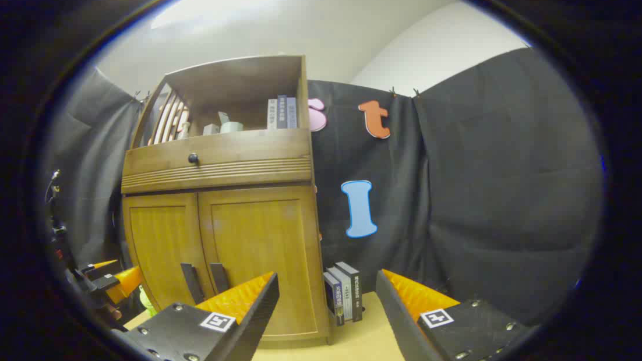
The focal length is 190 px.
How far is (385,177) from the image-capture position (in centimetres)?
94.4

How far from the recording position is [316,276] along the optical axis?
391mm

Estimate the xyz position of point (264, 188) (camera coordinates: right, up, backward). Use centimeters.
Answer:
(-12.9, -2.0, -40.7)

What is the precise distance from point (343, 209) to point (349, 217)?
0.174ft

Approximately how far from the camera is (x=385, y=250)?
0.840 m

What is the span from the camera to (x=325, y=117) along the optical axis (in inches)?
36.38

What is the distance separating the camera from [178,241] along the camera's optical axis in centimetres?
33.3

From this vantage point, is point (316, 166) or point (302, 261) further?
point (316, 166)

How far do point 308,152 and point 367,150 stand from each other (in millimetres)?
599

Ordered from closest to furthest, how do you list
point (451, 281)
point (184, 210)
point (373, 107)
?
point (184, 210), point (451, 281), point (373, 107)

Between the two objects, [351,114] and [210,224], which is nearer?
[210,224]

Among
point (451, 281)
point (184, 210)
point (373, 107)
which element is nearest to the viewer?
point (184, 210)

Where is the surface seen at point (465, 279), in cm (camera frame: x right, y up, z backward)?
(73.6, -54.4, -59.4)

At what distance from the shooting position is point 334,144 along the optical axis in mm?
922

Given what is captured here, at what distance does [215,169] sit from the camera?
1.255 feet

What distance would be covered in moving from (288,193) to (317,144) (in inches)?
21.20

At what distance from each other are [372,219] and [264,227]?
63.5 centimetres

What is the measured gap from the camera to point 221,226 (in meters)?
0.368

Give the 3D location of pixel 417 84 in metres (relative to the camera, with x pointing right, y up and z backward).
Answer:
(0.720, 0.854, -1.097)

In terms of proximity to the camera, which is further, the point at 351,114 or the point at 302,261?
the point at 351,114

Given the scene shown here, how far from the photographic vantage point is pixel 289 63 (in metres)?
0.601

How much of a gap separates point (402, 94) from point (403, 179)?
88.8 cm

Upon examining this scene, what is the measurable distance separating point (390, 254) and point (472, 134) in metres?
0.834
